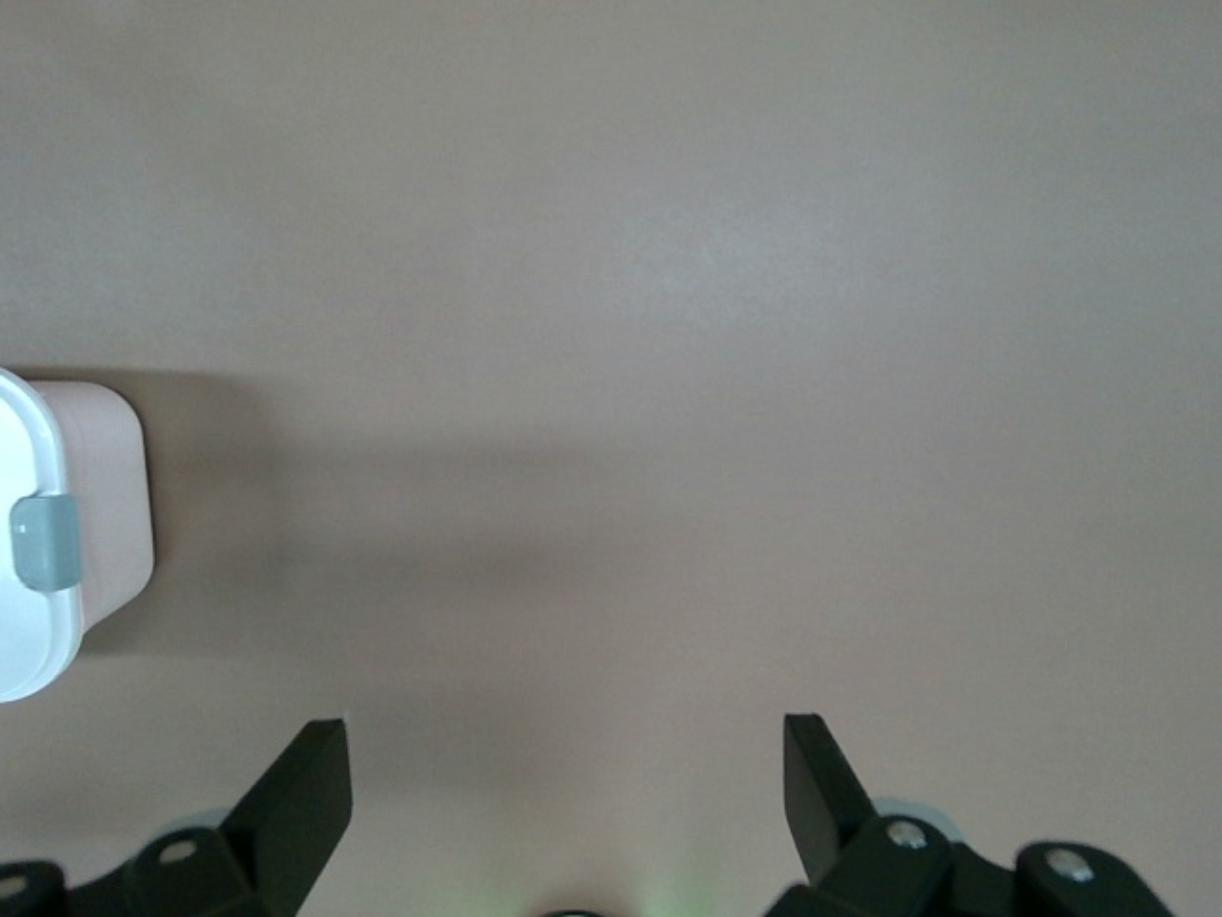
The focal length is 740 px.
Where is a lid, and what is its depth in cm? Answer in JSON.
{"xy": [41, 530], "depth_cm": 48.9}
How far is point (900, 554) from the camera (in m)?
0.649
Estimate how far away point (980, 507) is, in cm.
64.1
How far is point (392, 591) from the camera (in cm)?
65.8
